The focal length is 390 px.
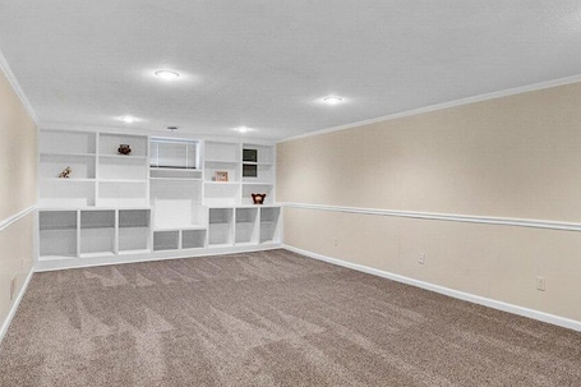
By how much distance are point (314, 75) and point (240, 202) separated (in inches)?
184

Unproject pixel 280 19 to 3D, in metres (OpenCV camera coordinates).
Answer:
(-0.06, -1.00, 2.25)

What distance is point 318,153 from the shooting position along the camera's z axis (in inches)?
265

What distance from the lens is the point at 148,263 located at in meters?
6.28

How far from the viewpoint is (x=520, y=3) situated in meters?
1.97

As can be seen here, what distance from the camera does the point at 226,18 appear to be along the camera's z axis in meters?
2.26

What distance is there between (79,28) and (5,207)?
5.94ft

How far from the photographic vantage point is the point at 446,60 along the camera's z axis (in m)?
2.92

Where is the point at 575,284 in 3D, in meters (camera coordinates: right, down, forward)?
(2.48, 0.79, 3.30)

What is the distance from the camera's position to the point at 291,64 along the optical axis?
3.07 meters

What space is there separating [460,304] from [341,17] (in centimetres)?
323

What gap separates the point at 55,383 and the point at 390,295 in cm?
318

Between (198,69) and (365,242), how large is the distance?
3.48 meters

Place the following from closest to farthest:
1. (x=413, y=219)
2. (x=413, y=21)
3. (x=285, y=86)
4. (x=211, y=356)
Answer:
1. (x=413, y=21)
2. (x=211, y=356)
3. (x=285, y=86)
4. (x=413, y=219)

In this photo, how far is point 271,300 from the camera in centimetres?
426

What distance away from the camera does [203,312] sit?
3.88m

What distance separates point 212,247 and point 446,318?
4497mm

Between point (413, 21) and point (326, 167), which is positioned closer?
point (413, 21)

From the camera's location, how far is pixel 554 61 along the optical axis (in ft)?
9.48

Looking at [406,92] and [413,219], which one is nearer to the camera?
[406,92]

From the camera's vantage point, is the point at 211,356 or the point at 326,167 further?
the point at 326,167

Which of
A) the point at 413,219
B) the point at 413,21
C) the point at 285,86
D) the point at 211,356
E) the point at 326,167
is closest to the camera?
the point at 413,21

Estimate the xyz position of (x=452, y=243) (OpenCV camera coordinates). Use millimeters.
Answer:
(1851, 565, 4390)
